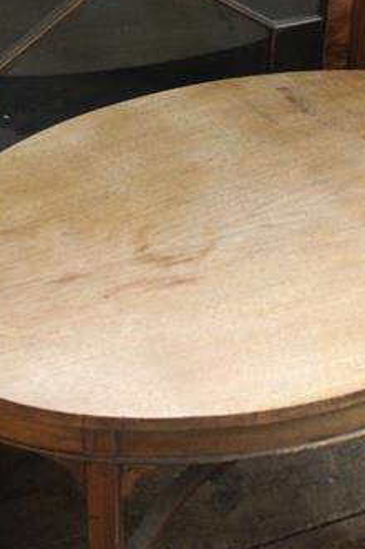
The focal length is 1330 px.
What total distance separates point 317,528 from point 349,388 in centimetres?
56

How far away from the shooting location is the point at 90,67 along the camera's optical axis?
4.75ft

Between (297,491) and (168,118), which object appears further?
(297,491)

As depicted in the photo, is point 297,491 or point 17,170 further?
point 297,491

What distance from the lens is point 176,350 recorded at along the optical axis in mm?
1088

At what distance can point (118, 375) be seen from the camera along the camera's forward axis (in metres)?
1.06

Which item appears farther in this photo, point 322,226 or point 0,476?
point 0,476

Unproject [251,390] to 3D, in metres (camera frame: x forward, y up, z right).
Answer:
(1.05, -0.09, 0.05)

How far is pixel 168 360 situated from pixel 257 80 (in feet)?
1.50

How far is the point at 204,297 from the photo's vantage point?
1.14 meters

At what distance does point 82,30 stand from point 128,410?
0.53 metres

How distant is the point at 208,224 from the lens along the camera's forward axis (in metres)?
1.22

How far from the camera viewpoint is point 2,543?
1.55m

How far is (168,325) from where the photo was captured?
1.11 m

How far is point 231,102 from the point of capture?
1.39m

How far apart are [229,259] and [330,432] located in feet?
0.61

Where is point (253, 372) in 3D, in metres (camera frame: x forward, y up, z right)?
(1.06, -0.08, 0.06)

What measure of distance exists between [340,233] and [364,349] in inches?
6.2

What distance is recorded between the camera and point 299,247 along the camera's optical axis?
47.0 inches

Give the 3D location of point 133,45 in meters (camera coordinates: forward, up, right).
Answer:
(1.45, 0.25, -0.05)

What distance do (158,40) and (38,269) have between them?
0.41 meters
